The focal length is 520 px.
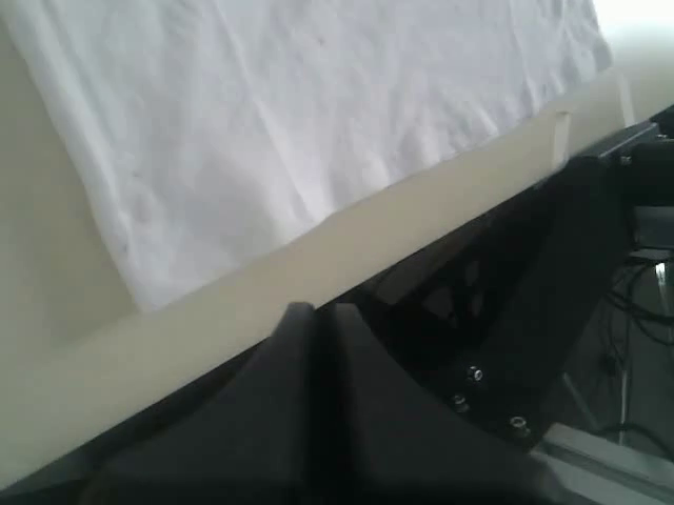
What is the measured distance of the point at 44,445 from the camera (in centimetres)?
22.5

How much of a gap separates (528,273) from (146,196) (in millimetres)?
317

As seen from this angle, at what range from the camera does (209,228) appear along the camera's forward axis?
0.26 m

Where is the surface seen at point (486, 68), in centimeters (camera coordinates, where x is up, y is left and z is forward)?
(11.7, -11.0, 38.0)

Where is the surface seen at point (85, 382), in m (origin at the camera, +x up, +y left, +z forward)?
(-0.068, 0.111, 0.233)

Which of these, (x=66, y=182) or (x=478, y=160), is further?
(x=478, y=160)

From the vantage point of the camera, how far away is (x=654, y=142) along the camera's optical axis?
18.39 inches

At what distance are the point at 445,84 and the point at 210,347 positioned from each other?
23.1cm

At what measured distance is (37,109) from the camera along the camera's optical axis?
216 millimetres

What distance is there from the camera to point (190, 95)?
25.2 cm

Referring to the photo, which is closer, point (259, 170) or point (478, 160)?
point (259, 170)

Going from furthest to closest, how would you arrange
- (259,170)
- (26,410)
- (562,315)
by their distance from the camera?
1. (562,315)
2. (259,170)
3. (26,410)

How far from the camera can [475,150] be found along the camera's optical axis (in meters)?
0.38

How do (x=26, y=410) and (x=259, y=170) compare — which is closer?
(x=26, y=410)

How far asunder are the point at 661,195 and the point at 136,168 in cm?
42.7

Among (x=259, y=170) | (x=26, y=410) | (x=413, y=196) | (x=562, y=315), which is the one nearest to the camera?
(x=26, y=410)

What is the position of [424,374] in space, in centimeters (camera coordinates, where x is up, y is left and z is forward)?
(-9.6, -6.0, 34.5)

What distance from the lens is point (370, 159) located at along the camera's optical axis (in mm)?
320

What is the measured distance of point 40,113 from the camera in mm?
217

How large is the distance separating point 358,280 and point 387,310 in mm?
34

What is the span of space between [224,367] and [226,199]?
0.09 metres

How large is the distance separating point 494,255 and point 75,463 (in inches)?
12.38

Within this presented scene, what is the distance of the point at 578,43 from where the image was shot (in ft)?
1.47
